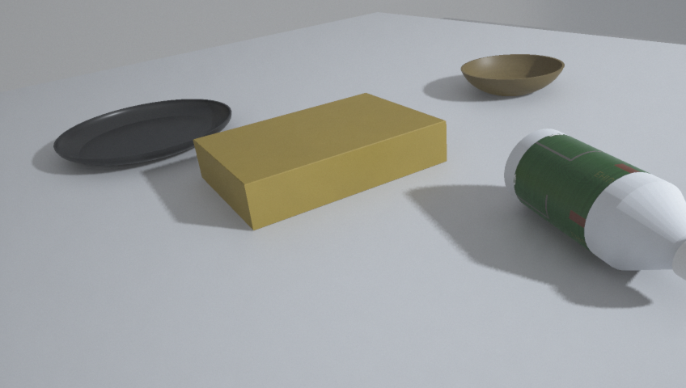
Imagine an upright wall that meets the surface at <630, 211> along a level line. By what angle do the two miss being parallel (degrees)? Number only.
38
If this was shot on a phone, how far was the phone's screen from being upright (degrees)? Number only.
26
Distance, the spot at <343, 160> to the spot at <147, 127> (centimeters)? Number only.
39.8
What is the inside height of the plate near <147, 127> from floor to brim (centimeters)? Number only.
1.8
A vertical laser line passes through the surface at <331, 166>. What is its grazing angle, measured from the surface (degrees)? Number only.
0
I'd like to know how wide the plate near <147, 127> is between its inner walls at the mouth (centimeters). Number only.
22.7
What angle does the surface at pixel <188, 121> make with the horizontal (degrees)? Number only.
0
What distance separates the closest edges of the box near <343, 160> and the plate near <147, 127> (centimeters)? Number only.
6.1
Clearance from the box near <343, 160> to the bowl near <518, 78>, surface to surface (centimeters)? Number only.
16.2
